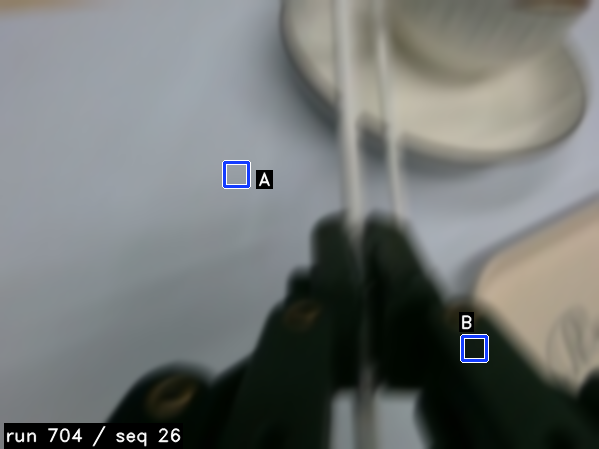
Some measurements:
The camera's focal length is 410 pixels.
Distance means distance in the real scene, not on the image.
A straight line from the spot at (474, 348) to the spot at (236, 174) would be 6.3 inches long.
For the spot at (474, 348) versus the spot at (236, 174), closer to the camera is the spot at (474, 348).
